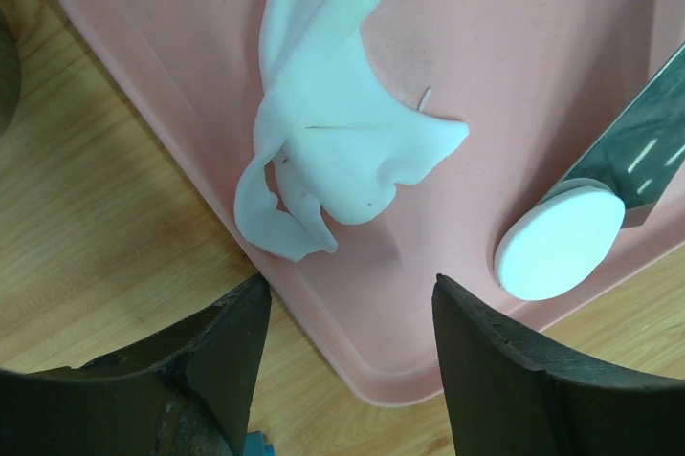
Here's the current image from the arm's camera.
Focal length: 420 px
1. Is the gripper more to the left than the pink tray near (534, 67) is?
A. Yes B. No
A. Yes
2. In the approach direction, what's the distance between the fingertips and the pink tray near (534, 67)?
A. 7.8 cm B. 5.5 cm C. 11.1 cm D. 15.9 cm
B. 5.5 cm
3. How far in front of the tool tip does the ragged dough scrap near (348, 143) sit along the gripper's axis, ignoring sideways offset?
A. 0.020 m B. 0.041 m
A. 0.020 m
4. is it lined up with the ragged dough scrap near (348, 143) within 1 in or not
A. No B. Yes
A. No
